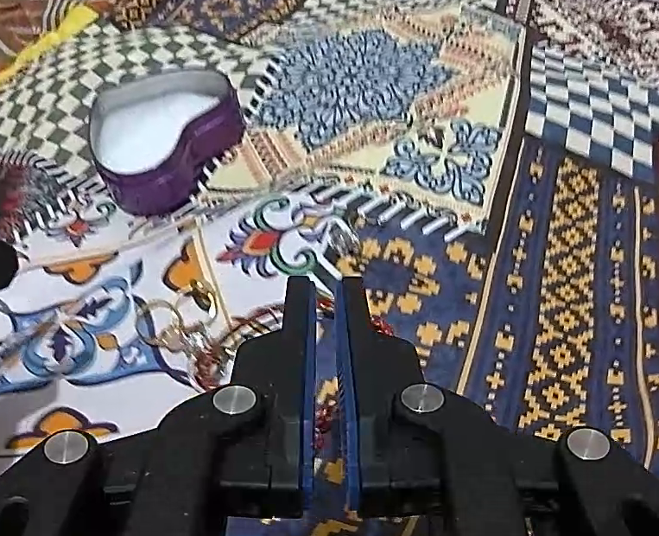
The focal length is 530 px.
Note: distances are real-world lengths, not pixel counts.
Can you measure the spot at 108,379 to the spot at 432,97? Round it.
23 centimeters
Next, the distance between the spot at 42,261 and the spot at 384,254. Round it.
19 centimeters
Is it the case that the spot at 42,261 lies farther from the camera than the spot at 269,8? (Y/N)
N
